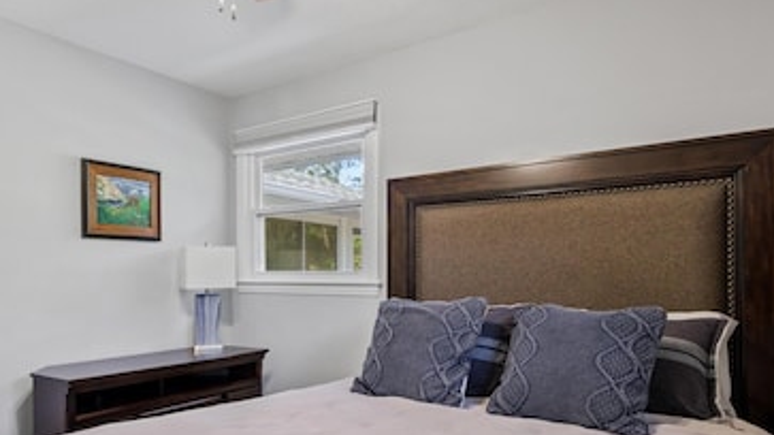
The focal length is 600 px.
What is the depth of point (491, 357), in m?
2.432
